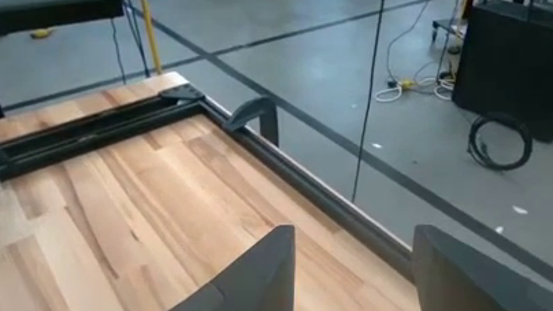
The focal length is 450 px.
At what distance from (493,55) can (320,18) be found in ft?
6.207

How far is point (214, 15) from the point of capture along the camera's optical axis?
3883mm

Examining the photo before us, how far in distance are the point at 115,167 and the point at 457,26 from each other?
2926 millimetres

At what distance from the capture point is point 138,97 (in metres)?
0.809

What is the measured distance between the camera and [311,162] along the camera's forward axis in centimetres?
208.7

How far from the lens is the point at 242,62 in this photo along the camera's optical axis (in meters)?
3.070

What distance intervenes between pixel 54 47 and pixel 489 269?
363.9 centimetres

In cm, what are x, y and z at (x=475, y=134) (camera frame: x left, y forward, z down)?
(-97.6, 208.3, -10.0)

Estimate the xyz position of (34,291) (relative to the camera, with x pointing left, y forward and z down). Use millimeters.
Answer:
(248, 476, 140)

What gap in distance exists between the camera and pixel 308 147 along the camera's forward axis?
218.8cm

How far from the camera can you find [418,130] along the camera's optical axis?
2281 millimetres

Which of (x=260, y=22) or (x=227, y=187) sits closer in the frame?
(x=227, y=187)

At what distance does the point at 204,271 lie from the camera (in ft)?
1.604

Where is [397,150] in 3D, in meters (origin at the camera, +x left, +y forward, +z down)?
(-0.598, 2.133, -0.026)

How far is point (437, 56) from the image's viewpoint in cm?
308.0

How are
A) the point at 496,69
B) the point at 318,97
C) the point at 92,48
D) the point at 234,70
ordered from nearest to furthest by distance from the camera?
the point at 496,69, the point at 318,97, the point at 234,70, the point at 92,48

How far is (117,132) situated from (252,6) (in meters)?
3.628

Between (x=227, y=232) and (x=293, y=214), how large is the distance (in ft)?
0.278

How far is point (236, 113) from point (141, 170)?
0.537ft

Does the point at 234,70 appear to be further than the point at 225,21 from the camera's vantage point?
No

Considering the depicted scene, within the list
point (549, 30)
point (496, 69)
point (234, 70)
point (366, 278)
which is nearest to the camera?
point (366, 278)

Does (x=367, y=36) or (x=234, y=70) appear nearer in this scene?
(x=234, y=70)

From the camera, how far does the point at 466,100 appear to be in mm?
2400
